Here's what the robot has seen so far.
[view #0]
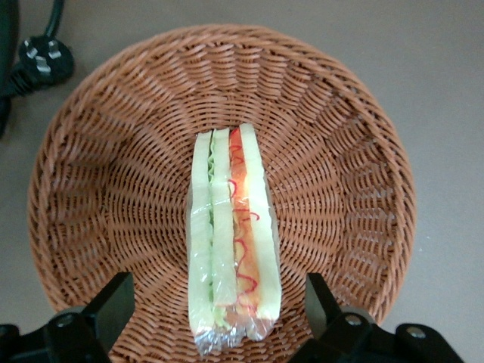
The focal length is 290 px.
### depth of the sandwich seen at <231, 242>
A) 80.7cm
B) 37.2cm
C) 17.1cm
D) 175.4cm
C

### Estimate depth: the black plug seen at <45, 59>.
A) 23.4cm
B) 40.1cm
A

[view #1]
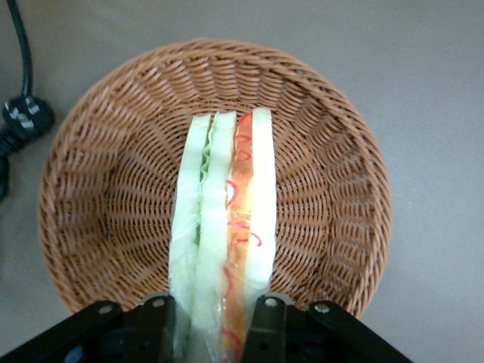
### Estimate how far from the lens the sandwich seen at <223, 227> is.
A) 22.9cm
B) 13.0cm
B

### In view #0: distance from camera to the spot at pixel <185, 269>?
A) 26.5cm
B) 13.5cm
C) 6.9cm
A

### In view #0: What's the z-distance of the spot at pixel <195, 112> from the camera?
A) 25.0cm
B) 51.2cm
A

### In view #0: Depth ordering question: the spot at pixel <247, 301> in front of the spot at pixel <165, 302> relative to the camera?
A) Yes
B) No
A

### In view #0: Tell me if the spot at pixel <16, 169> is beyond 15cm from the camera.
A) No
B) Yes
B

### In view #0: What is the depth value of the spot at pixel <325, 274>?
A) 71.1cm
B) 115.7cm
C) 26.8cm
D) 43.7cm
C

